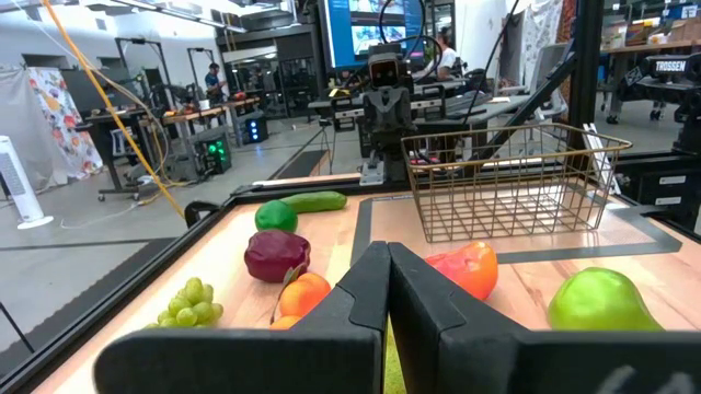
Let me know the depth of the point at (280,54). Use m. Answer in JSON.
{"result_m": 5.68}

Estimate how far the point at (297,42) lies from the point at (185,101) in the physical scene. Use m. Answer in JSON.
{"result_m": 1.97}

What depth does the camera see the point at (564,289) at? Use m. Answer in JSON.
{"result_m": 0.29}

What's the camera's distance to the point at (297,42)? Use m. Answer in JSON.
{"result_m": 5.67}

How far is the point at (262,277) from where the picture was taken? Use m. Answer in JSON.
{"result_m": 0.45}

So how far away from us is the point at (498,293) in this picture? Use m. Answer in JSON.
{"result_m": 0.39}

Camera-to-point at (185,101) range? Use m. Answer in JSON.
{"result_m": 5.03}

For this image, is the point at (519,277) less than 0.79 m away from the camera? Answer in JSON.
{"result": true}

